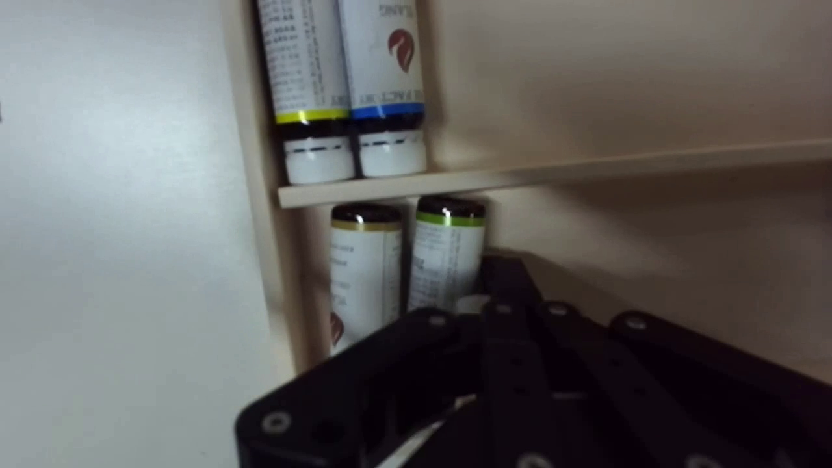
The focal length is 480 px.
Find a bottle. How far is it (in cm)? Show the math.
Location: (301, 28)
Endpoints: (271, 93), (347, 84)
Size in pixels = √((347 − 271)² + (93 − 84)²) = 77 px
Real size ≈ 2.3 cm
Depth = focal length × real size / size in pixels = 480 × 2.3 / 77 = 14.3 cm
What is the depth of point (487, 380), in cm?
9.3
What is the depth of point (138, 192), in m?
0.17
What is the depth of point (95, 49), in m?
0.16
